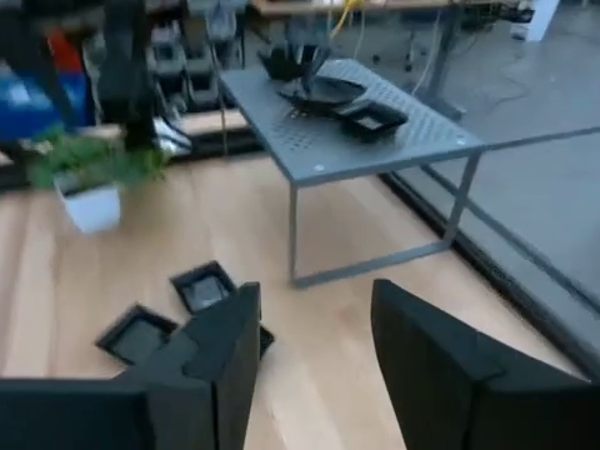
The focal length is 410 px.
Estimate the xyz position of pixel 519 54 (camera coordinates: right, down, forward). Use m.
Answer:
(2.091, -1.633, 4.019)

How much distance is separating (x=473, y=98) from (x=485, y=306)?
310.5 centimetres

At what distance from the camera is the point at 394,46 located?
3.522 metres

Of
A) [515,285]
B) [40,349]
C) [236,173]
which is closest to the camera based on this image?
[40,349]

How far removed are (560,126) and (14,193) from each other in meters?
3.214

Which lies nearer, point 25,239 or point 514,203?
point 25,239

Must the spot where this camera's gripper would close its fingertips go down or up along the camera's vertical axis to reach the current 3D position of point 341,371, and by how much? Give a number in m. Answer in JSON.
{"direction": "down", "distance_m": 0.121}

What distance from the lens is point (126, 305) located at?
0.434m

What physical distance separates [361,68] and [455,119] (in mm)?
2476

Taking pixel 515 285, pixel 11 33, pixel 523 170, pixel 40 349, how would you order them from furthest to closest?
1. pixel 523 170
2. pixel 515 285
3. pixel 40 349
4. pixel 11 33

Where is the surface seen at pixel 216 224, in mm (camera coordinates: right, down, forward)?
(-114, -1, 551)

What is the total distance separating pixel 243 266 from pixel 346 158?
18.4 centimetres

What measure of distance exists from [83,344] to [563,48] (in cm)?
510.0

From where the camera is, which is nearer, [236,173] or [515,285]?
[515,285]

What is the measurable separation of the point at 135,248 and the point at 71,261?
3.01 inches

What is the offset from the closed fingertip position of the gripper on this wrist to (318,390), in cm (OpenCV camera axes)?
(1.3, 13.3, 26.3)

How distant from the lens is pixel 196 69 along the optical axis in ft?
6.794

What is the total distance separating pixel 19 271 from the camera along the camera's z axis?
1.512 feet

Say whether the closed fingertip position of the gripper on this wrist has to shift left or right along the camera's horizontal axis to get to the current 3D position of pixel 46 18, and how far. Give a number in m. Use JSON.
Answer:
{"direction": "left", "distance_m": 0.181}

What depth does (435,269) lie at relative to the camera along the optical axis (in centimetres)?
50.8

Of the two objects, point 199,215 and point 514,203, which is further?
point 514,203

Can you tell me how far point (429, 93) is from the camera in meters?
3.051

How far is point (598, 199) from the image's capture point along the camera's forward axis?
2217 millimetres

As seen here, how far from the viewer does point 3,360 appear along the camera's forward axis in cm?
37.1

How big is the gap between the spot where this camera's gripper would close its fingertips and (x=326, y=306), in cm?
35.0

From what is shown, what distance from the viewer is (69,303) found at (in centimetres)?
43.0

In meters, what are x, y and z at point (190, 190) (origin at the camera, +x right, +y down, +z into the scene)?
(-0.167, -0.052, 0.609)
